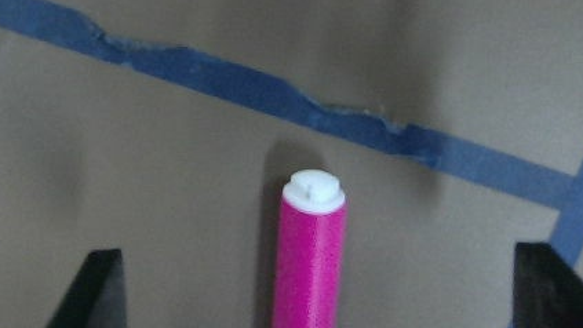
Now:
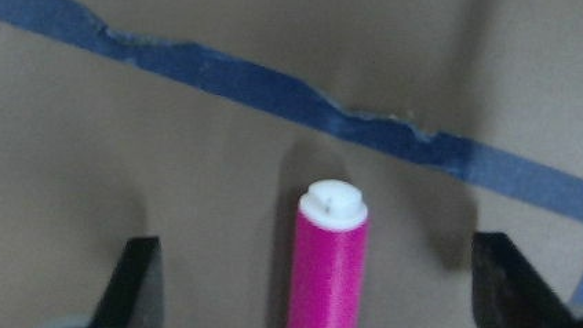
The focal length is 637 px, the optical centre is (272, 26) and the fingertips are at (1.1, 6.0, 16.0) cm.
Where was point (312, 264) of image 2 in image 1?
[296, 246]
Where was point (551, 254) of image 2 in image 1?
[512, 234]
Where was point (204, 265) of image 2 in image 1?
[195, 252]
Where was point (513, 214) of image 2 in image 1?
[477, 197]
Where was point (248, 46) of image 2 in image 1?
[234, 49]
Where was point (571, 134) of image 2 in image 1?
[527, 124]
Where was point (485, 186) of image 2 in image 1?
[452, 173]
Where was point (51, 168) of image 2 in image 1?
[53, 165]
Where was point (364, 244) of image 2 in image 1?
[343, 227]
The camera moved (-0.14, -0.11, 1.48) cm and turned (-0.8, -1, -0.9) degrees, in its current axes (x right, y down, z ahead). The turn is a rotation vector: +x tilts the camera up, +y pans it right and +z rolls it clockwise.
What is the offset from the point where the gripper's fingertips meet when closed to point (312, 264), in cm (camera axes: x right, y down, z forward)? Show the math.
Match in image 1: (296, 246)
Lens distortion: small
With the camera's turn undone = (296, 246) rotated by (0.8, 1, 0.9) degrees = (304, 237)
Disparity in y = 237 − 264 = -27 px
Pixels from centre = 237 − 26 = 211 px
Depth = (focal length × move down − pixels from centre × move ahead) / disparity = (637 × (-0.11) − 211 × 1.48) / (-27) = (-70.07 − 312.28) / (-27) = -382.35 / (-27) = 14.2 cm
Right of the camera = (x − centre x) × depth / focal length = (312 − 272) × 14.2 / 637 = 0.9 cm
Down from the camera = (y − centre y) × depth / focal length = (264 − 26) × 14.2 / 637 = 5.3 cm
From the fingertips = (right, down, depth) − fingertips = (0.9, 5.3, 14.2) − (1.1, 6.0, 16.0) = (-0.2, -0.7, -1.8) cm
Would closing now pinch that exact spot? yes
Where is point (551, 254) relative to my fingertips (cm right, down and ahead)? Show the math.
Match in image 1: (512, 234)
Lens distortion: small
With the camera's turn undone = (512, 234) rotated by (0.8, 1, 0.9) degrees = (520, 229)
Disparity in x = 520 − 551 = -31 px
Pixels from centre = 520 − 272 = 248 px
Depth = (focal length × move right − pixels from centre × move ahead) / disparity = (637 × (-0.14) − 248 × 1.48) / (-31) = (-89.18 − 367.04) / (-31) = -456.22 / (-31) = 14.7 cm
Right of the camera = (x − centre x) × depth / focal length = (551 − 272) × 14.7 / 637 = 6.4 cm
Down from the camera = (y − centre y) × depth / focal length = (254 − 26) × 14.7 / 637 = 5.3 cm
From the fingertips = (right, down, depth) − fingertips = (6.4, 5.3, 14.7) − (1.1, 6.0, 16.0) = (5.3, -0.7, -1.3) cm
Would closing now pinch that exact spot? no
